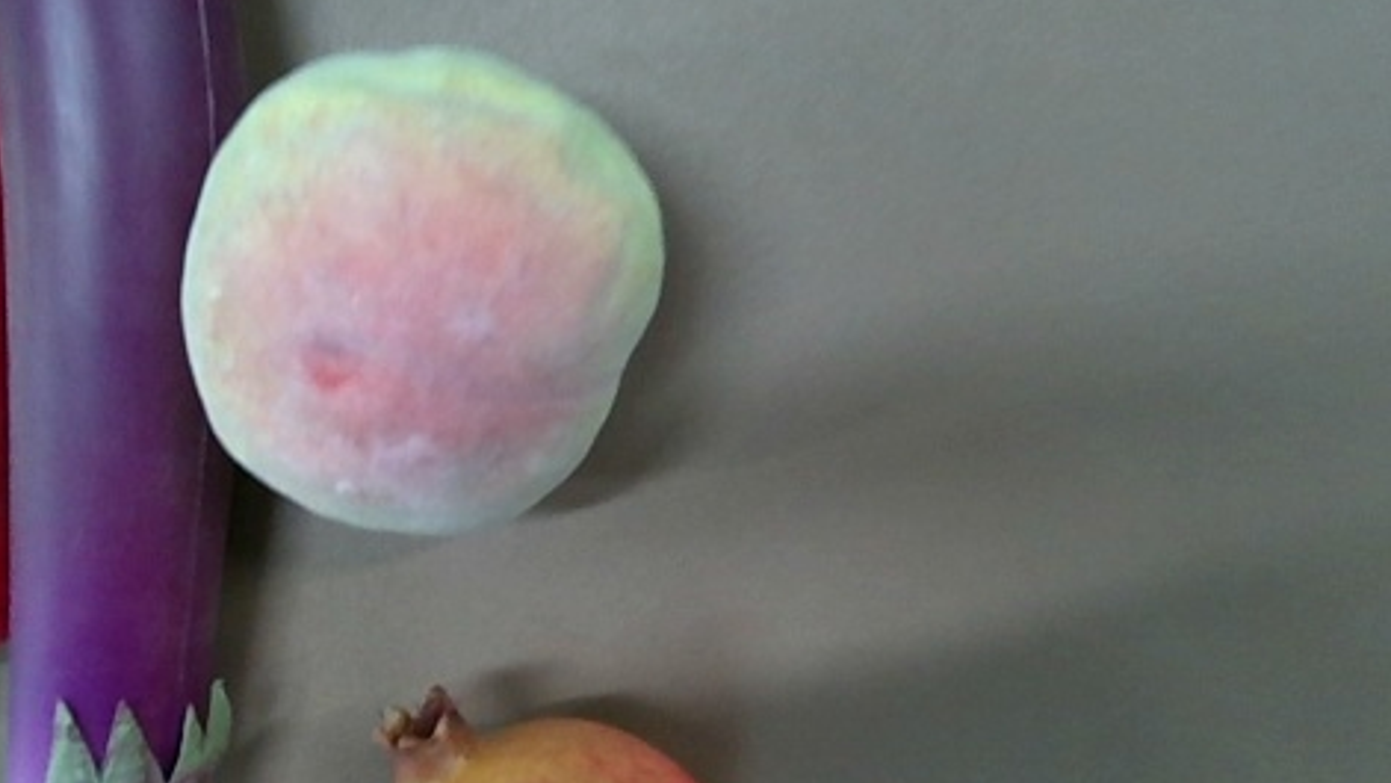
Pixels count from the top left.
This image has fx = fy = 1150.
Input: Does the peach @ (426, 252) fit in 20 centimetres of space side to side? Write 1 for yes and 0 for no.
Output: 1
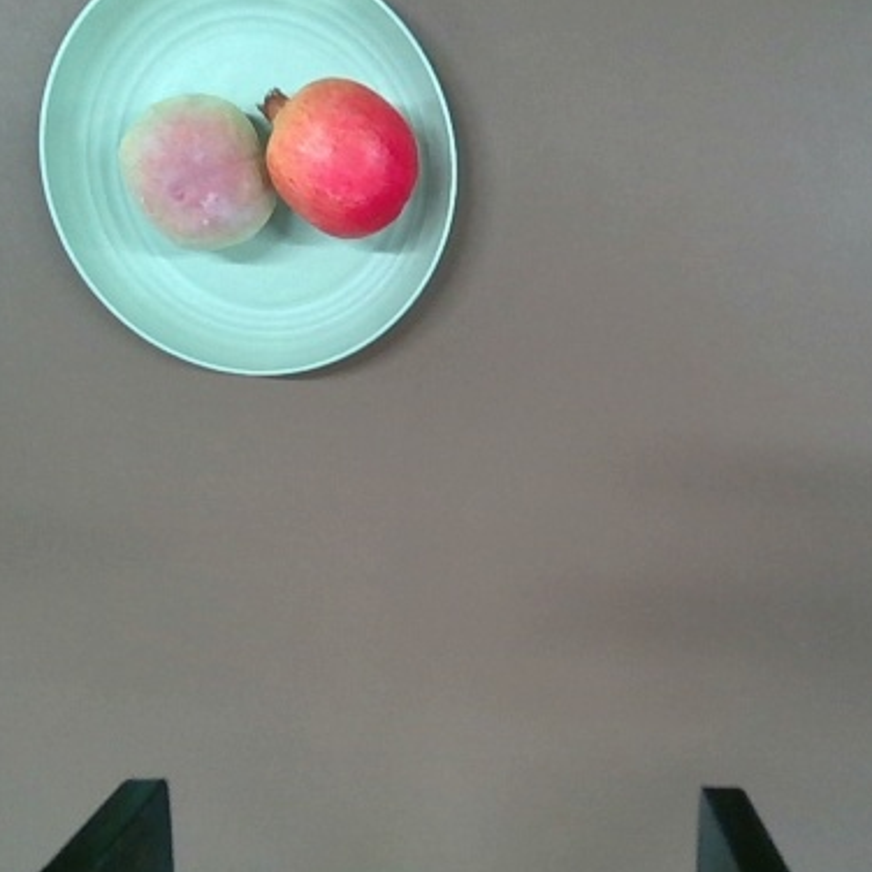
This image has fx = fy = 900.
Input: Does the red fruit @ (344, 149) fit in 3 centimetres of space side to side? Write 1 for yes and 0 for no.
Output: 0
